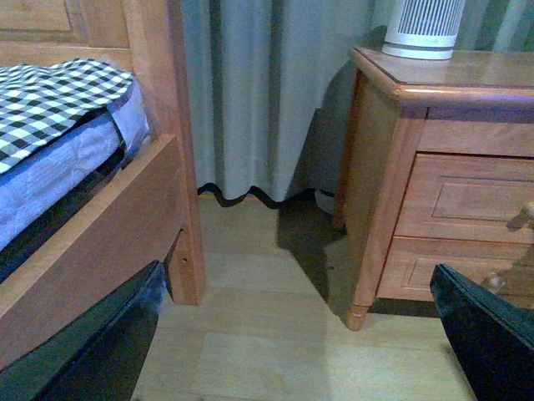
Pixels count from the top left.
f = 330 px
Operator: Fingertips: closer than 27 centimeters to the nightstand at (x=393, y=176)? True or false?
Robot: False
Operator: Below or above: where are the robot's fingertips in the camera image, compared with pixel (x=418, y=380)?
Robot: Above
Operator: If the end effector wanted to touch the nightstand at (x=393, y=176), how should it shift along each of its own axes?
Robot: Right by 17.2 centimeters, down by 13.2 centimeters, forward by 35.2 centimeters
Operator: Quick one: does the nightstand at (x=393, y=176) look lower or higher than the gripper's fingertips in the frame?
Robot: Higher
